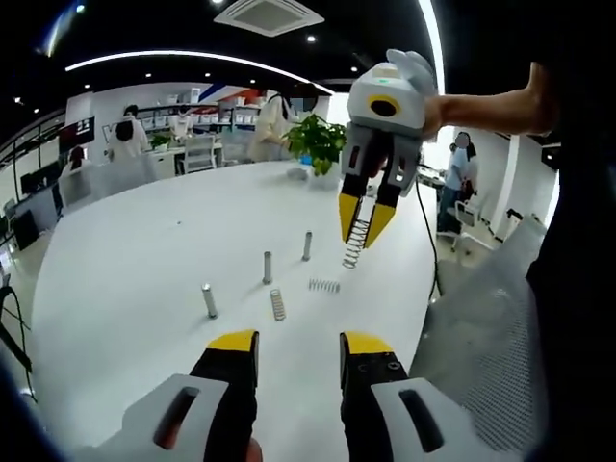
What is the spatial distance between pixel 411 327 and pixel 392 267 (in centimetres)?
16.5

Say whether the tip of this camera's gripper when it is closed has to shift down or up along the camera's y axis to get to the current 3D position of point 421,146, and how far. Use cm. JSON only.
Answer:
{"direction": "up", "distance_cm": 15.5}

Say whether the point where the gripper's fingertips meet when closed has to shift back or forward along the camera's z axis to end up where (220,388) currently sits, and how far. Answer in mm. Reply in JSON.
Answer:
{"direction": "back", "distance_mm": 64}

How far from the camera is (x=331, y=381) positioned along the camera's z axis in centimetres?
19.1

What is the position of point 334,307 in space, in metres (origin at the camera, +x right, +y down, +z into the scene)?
(0.048, 0.104, 0.298)

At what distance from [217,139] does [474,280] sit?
331.8 cm

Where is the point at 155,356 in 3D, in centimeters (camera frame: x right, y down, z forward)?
(-18.4, 14.6, 17.3)

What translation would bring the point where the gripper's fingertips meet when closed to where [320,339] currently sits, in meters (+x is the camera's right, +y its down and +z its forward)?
(0.019, 0.073, 0.129)

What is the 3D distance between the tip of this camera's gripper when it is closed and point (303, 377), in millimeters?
126

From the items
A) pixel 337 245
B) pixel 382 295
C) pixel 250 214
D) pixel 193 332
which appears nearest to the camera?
pixel 193 332

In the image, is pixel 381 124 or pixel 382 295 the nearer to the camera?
pixel 381 124

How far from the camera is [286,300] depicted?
0.300 meters

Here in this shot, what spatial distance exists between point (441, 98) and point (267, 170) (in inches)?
41.68

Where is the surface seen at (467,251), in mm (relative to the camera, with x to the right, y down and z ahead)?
(2339, 173, 2198)

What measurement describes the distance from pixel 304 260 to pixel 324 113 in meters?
6.411

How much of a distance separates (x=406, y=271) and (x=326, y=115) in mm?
6366

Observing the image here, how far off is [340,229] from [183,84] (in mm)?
5921

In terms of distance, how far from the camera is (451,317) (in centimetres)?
24.9

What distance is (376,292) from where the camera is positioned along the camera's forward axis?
1.101ft

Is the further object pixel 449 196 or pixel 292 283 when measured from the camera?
pixel 449 196

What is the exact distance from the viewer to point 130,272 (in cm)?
28.4

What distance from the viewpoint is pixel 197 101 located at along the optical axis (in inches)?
155.94

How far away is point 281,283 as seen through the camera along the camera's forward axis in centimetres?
33.4

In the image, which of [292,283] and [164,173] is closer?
[292,283]

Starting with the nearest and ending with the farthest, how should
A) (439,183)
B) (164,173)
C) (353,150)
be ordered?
(353,150), (164,173), (439,183)

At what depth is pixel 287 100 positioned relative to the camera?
1.402 meters

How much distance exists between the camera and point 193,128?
163.07 inches
